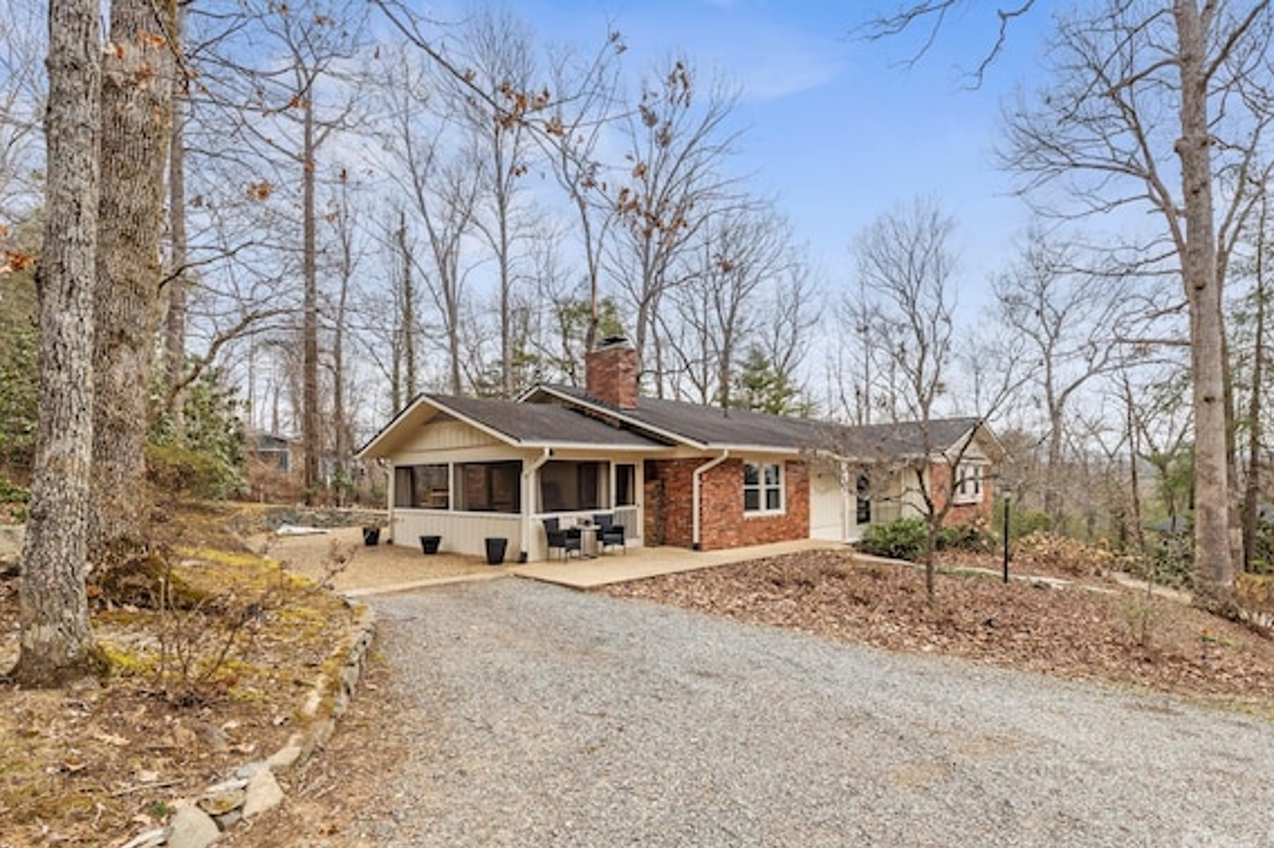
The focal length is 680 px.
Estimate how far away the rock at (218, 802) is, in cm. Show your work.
Opposite edges: (198, 805), (245, 797)
True size ~ 19.8 cm
Size in the image = sqrt((245 - 198)**2 + (805 - 797)**2) = 48 px
Distance from the camera = focal length * true size / size in the image = 680 * 19.8 / 48 = 280.5 cm
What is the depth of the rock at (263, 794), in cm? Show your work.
Opposite edges: (261, 769), (261, 814)
True size ~ 19.9 cm
Size in the image = 814 - 769 = 45 px
Distance from the camera = focal length * true size / size in the image = 680 * 19.9 / 45 = 300.7 cm
